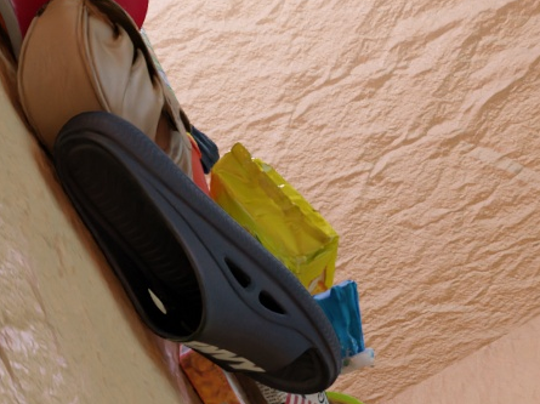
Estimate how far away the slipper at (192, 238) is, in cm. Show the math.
Edge pixels: (56, 135), (326, 390)
Real size parallel to the image plane: about 26.2 cm
Apparent size = sqrt((326 - 56)^2 + (390 - 135)^2) = 371 px
Focal length: about 1110 px
Distance from the camera = focal length * real size / apparent size = 1110 * 26.2 / 371 = 78.4 cm
